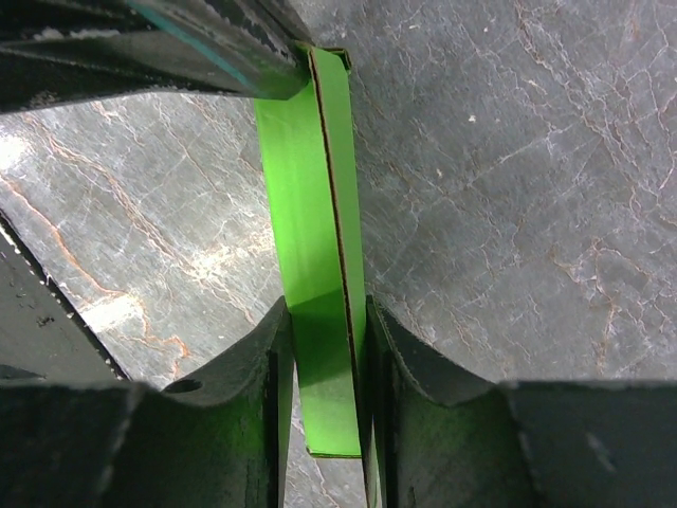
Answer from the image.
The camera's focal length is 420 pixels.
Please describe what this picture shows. A dark gripper is positioned around a long, narrow, bright green box-like object above a grey, veined, marble-patterned surface, with other dark objects at the left.
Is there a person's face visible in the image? No, no face is visible.
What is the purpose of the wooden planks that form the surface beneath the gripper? The surface is grey and marble-patterned, not wooden planks.
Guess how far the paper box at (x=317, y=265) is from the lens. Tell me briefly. Depth: 11.3 centimeters.
